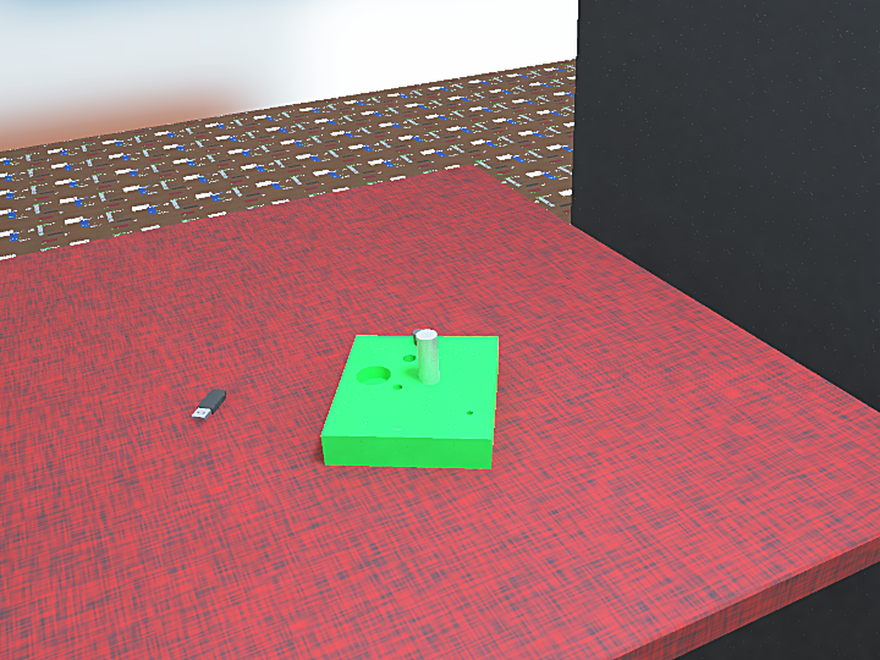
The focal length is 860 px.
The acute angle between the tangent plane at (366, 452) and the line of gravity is 0 degrees.
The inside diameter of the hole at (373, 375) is 1 inch.
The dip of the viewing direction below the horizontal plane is 30 degrees.
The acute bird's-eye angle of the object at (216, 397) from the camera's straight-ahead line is 16 degrees.
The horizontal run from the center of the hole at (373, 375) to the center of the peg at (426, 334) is 2 inches.
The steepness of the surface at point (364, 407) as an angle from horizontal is 0 degrees.
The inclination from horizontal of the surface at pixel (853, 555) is 89 degrees.
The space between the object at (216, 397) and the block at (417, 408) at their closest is 4 inches.
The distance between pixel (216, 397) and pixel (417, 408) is 7 inches.
